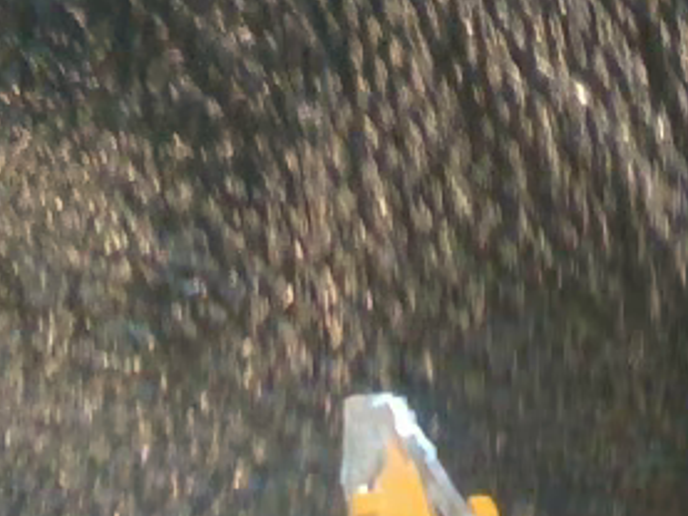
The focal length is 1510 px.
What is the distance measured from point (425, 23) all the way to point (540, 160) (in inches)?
2.10

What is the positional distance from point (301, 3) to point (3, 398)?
0.142 m

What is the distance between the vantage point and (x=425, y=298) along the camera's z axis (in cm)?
43.3

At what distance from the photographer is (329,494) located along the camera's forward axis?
0.410 m

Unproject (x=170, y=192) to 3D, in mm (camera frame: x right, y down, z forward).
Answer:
(-48, -18, 419)

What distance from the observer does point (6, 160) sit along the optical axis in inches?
16.04

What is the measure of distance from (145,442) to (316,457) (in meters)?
0.047

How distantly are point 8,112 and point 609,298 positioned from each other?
18.1 cm

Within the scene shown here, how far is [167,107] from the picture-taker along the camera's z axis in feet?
1.392

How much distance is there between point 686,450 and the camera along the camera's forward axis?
0.444 meters

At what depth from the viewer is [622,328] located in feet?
1.472

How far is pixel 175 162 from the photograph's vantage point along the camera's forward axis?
0.421 metres

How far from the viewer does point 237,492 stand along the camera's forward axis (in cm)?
40.3

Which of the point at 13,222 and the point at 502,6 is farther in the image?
the point at 502,6

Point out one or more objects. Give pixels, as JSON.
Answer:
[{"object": "plug", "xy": [403, 484]}]

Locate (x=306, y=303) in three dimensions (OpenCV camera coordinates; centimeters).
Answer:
(-1.0, 1.3, 42.2)

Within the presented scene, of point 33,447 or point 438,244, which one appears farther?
point 438,244
